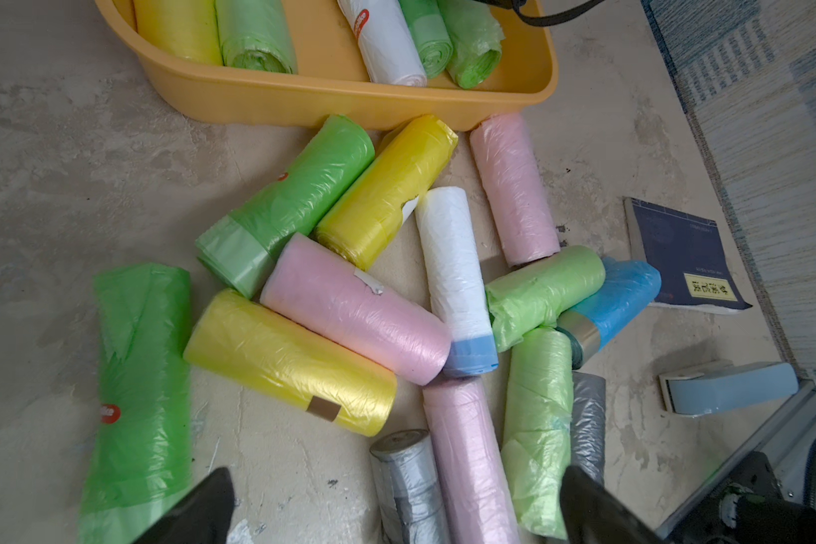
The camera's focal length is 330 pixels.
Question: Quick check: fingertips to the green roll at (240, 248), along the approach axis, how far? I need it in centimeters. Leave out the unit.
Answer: 13.5

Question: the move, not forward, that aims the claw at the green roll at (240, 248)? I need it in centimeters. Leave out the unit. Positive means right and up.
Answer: -9.8, 1.6

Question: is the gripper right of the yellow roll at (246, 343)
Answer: Yep.

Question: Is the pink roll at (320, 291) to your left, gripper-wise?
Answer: Yep.

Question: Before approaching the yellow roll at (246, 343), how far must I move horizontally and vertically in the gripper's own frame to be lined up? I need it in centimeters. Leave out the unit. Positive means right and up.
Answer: -8.8, -2.5

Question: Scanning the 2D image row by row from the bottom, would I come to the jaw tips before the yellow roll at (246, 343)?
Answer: Yep.

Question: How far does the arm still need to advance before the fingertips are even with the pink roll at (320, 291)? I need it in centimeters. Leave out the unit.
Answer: 12.6

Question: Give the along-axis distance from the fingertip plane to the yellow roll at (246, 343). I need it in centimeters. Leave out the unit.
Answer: 9.8

